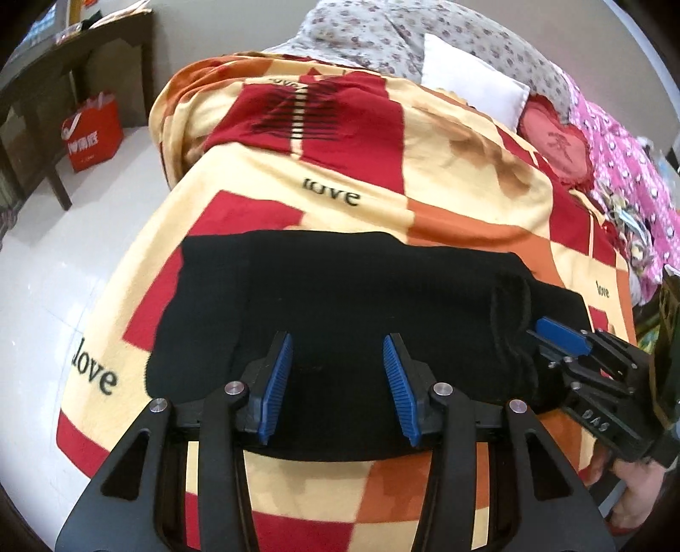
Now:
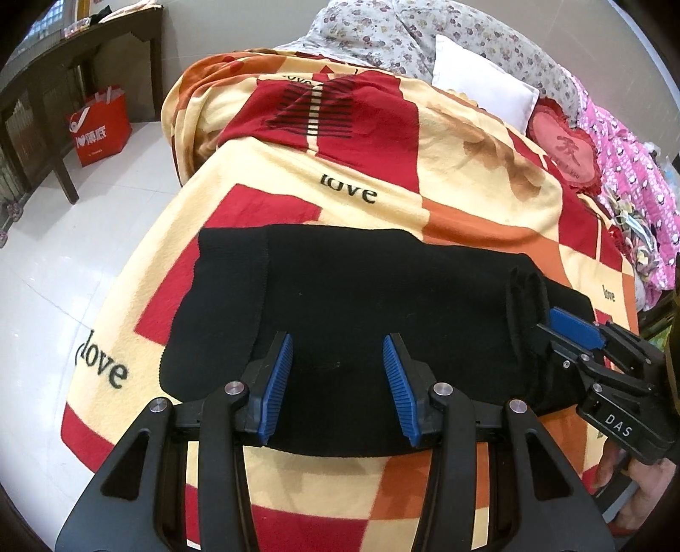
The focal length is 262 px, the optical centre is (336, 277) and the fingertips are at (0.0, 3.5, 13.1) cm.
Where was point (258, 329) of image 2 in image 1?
[240, 335]
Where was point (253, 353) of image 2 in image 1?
[234, 358]
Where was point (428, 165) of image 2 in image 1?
[414, 166]
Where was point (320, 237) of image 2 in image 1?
[303, 242]
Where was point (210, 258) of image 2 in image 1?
[193, 266]
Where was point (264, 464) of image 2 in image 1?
[259, 470]
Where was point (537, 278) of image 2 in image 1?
[521, 282]
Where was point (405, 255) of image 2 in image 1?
[390, 257]
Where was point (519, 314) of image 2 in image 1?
[504, 316]
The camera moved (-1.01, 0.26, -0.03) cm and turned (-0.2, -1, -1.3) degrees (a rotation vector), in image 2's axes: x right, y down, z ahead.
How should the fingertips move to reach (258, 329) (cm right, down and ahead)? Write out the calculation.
Same point in image 1: (240, 335)
Lens distortion: too large to triangulate
Estimated depth ~ 13.7 cm
Right of the camera ~ -4.3 cm
Down from the camera ~ 2.8 cm
Offset = (right, down, depth) - fingertips = (-4.3, 2.8, 13.7) - (0.0, 3.5, 13.1) = (-4.3, -0.7, 0.6) cm
If I closed now, would that point be between the fingertips? maybe
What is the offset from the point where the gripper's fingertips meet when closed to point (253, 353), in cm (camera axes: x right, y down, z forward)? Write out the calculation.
Same point in image 1: (234, 358)
Lens distortion: too large to triangulate
Estimated depth ~ 12.9 cm
Right of the camera ~ -4.4 cm
Down from the camera ~ 4.0 cm
Offset = (right, down, depth) - fingertips = (-4.4, 4.0, 12.9) - (0.0, 3.5, 13.1) = (-4.4, 0.5, -0.2) cm
If I closed now, would that point be between the fingertips? maybe
